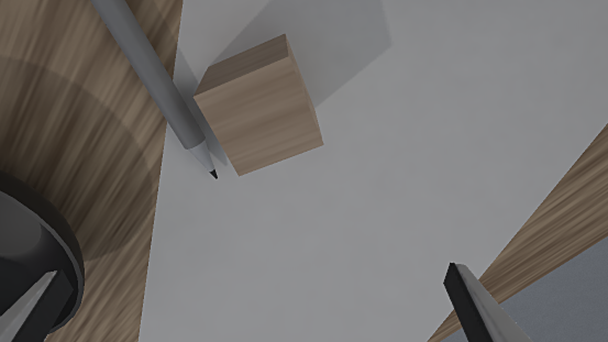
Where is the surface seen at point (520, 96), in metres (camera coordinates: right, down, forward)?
(0.129, -0.044, 0.225)

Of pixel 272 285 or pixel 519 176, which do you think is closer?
pixel 519 176

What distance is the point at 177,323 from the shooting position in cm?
31.5

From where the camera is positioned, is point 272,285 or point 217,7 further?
point 272,285

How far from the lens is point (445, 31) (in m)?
0.201

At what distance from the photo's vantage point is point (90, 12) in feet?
0.596

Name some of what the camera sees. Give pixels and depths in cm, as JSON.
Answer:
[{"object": "marker", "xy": [147, 65], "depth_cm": 18.4}, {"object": "cube", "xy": [260, 107], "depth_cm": 16.7}]

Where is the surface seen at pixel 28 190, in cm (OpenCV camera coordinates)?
(-15.5, 1.1, 19.8)

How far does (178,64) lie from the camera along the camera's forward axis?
0.198 meters

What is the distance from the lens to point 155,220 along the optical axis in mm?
253

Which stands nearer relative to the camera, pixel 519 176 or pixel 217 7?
pixel 217 7

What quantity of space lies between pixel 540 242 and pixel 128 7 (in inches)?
12.74

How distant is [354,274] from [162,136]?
18.2cm

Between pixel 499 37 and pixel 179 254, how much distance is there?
0.825 feet

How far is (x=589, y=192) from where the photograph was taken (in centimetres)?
27.0

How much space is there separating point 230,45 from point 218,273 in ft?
0.576

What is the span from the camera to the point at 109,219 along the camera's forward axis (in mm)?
250

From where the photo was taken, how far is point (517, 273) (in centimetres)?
31.0
